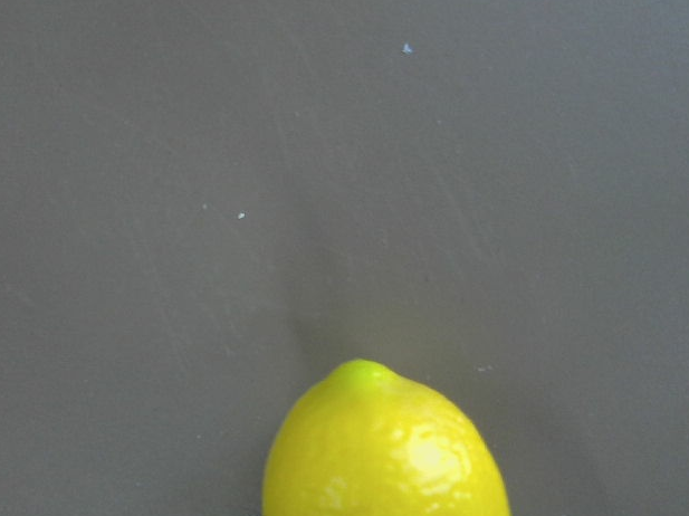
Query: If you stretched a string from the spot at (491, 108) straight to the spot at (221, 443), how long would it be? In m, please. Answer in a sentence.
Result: It's about 0.140 m.
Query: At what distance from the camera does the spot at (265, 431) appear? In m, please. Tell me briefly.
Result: Roughly 0.171 m from the viewpoint.
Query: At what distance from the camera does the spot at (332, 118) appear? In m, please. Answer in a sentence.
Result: Its depth is about 0.165 m.
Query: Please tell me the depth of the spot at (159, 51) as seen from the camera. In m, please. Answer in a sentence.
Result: I'd estimate 0.162 m.
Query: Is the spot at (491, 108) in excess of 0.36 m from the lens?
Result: nope
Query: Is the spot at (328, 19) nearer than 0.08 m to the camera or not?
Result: nope
